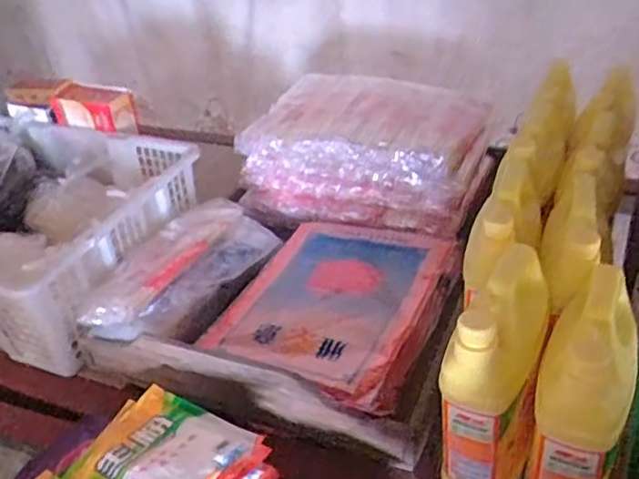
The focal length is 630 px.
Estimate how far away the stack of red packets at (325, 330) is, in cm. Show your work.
Endpoints: (203, 333), (394, 408)
True size ≈ 24.7 cm
Apparent size = sqrt((394 - 203)^2 + (408 - 333)^2) = 205 px
Depth = focal length * true size / apparent size = 630 * 24.7 / 205 = 75.9 cm
